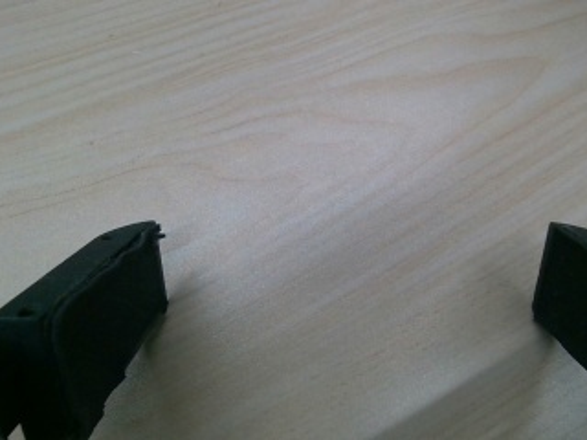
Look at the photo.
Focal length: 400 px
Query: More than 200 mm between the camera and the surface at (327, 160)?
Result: no
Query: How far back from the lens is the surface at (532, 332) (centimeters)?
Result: 9.1 cm
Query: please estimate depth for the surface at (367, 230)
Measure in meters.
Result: 0.106 m
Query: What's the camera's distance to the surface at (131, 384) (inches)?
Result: 3.6 in
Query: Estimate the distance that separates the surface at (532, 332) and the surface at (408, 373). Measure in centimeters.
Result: 3.2 cm
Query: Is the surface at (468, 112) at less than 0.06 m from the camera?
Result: no
